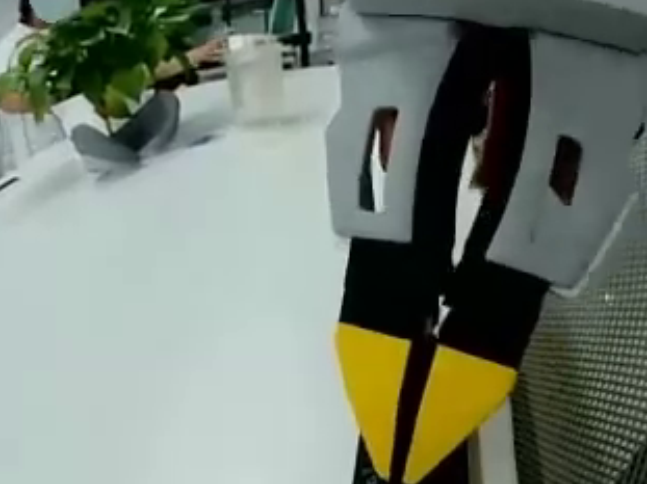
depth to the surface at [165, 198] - 43.1 cm
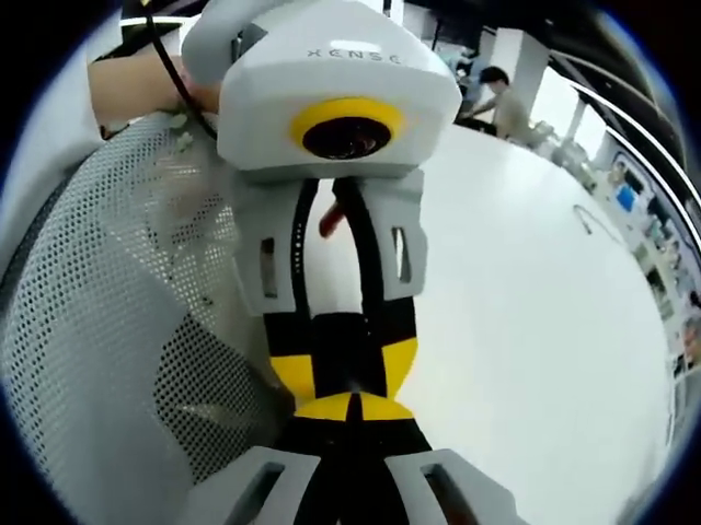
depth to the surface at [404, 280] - 11.0 cm
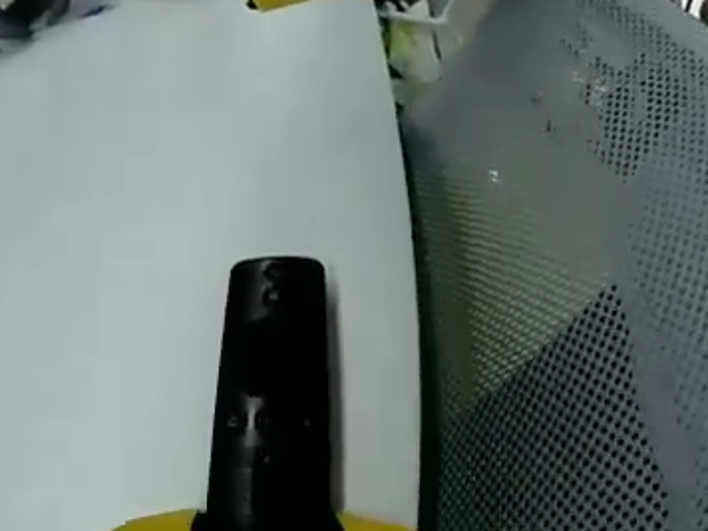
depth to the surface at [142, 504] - 11.2 cm
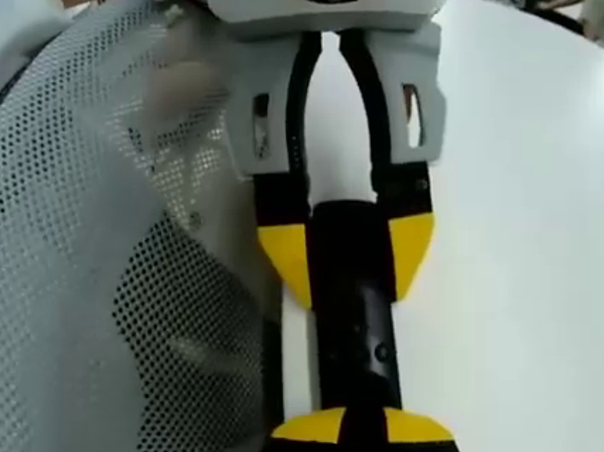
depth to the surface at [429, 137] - 11.0 cm
